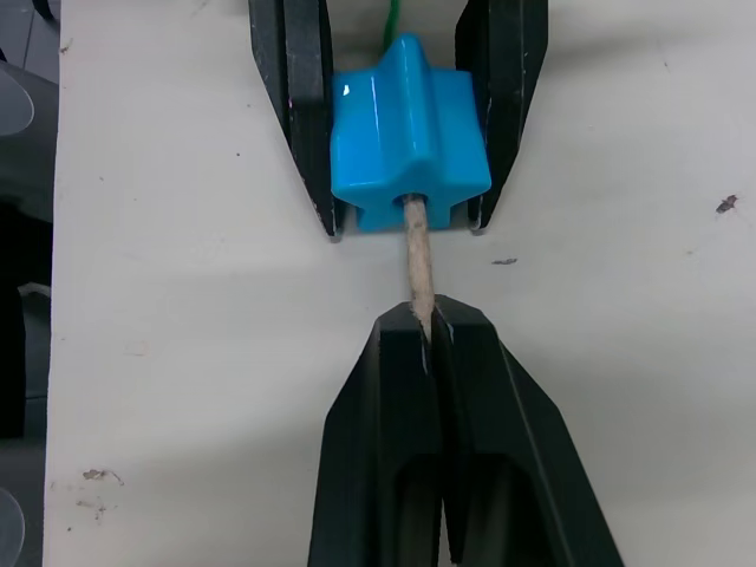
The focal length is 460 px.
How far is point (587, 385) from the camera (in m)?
0.099
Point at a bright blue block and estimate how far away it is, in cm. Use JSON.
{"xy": [405, 136], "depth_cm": 9.2}
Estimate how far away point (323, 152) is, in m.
0.096
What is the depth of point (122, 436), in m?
0.092
